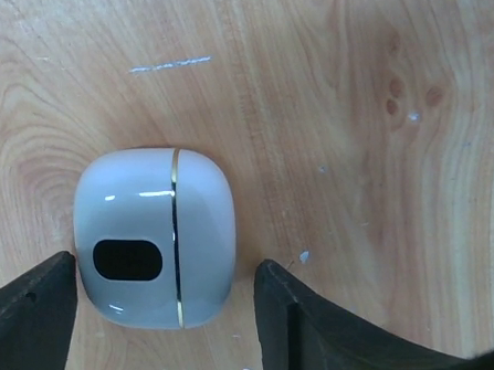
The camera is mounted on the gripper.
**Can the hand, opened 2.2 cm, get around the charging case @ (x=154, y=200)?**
No

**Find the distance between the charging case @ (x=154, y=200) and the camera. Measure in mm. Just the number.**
122

